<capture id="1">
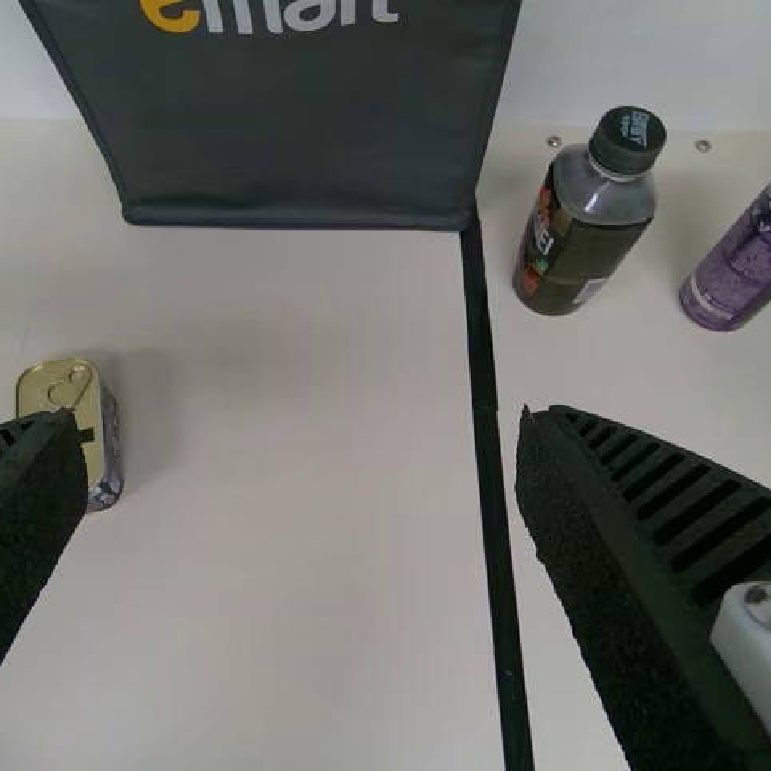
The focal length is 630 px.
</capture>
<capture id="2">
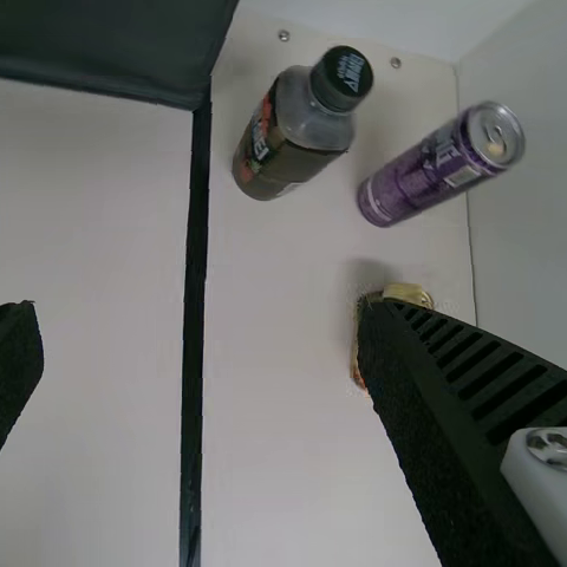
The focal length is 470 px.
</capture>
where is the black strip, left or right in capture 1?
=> Right
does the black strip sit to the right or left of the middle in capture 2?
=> Left
